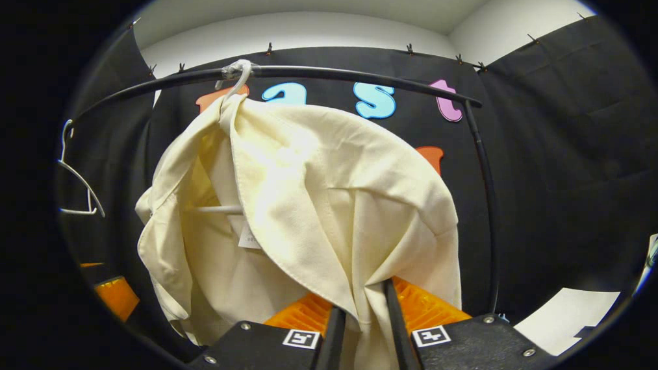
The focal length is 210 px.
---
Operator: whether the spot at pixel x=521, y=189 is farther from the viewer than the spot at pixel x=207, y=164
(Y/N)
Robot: Y
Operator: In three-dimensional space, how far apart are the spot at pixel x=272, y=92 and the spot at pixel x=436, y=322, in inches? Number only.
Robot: 41
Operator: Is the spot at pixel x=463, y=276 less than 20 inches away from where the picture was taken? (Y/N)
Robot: N
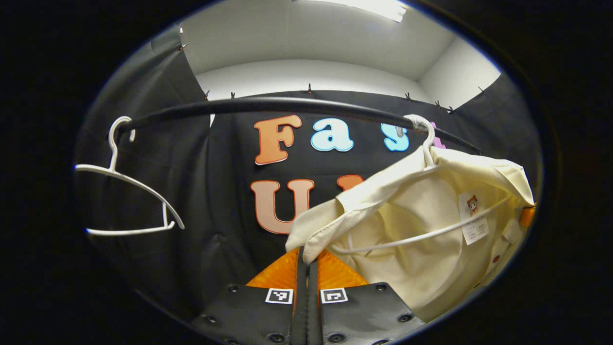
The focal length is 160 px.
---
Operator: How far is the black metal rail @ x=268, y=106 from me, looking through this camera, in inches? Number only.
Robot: 5
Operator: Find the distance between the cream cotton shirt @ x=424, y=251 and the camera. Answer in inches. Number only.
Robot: 5
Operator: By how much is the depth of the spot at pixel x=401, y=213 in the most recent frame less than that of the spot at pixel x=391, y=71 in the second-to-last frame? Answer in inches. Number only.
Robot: 31
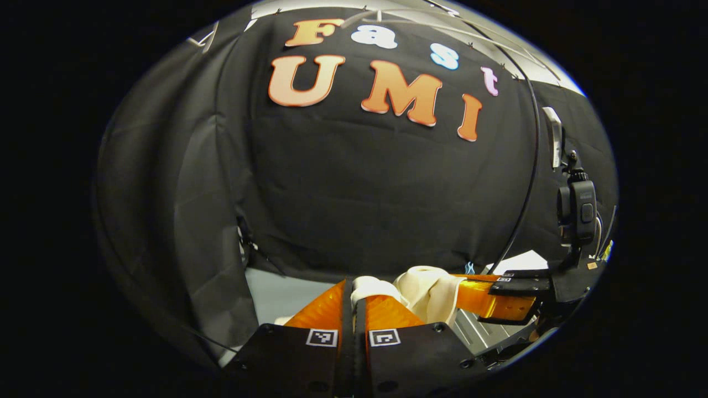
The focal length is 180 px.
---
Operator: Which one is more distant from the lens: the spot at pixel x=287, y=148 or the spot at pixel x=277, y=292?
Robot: spot at pixel x=277, y=292
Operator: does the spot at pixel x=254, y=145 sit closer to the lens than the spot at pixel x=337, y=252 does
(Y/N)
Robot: Y
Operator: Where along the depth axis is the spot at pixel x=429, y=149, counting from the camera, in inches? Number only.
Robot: 28
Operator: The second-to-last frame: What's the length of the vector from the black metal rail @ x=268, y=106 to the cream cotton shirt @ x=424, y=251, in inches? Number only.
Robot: 11
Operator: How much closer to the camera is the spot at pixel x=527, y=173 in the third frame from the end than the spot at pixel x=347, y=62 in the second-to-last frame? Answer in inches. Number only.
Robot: 33
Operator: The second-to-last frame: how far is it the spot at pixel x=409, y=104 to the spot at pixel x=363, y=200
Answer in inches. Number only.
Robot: 49
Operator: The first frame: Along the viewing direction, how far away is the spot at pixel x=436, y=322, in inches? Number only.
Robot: 3
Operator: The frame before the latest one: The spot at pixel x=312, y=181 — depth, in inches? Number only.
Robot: 27
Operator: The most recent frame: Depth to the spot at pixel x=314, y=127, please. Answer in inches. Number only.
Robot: 24
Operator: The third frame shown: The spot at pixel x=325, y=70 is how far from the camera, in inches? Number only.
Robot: 20
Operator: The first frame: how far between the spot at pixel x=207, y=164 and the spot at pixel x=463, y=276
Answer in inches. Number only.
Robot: 46
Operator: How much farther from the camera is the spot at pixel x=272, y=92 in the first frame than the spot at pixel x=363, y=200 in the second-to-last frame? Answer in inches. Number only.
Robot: 29
